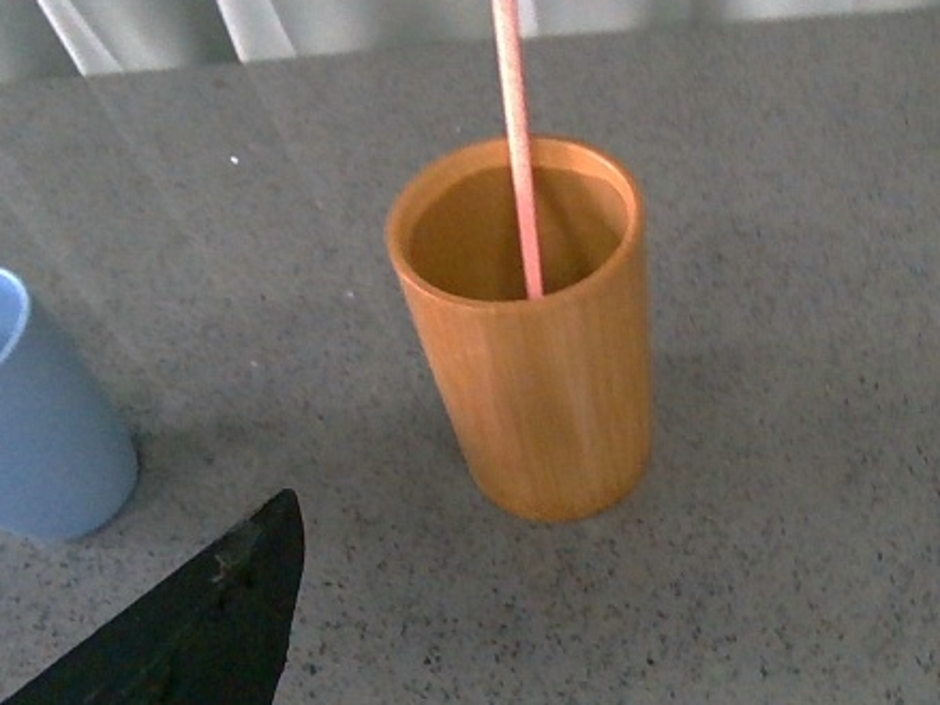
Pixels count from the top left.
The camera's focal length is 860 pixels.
> my fingertips and the cup at pixel x=1, y=429, less than 6 in apart?
(A) No
(B) Yes
(A)
